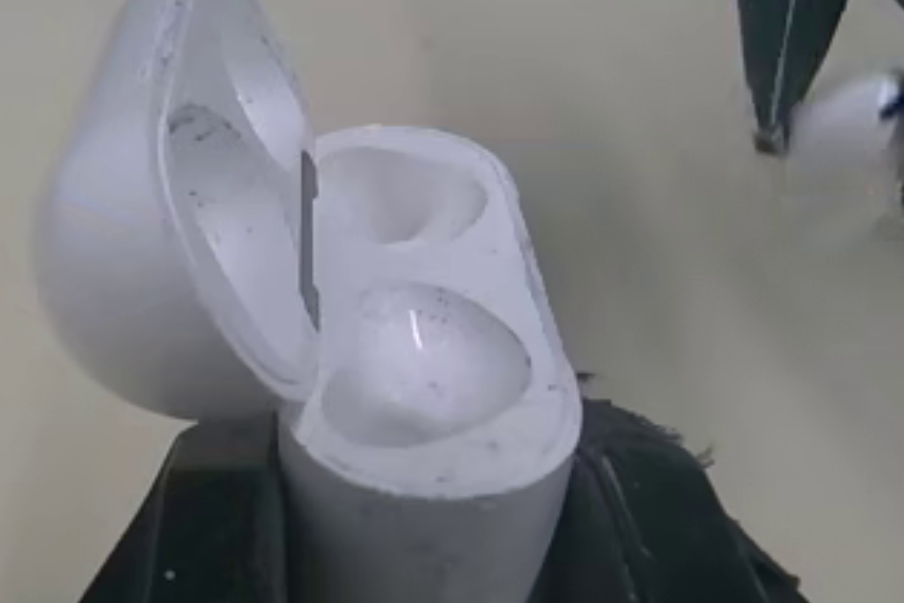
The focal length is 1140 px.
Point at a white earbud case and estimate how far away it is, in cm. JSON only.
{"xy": [411, 420], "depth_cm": 7.7}
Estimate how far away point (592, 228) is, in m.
0.328
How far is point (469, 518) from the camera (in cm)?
7.1
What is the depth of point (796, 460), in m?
0.260
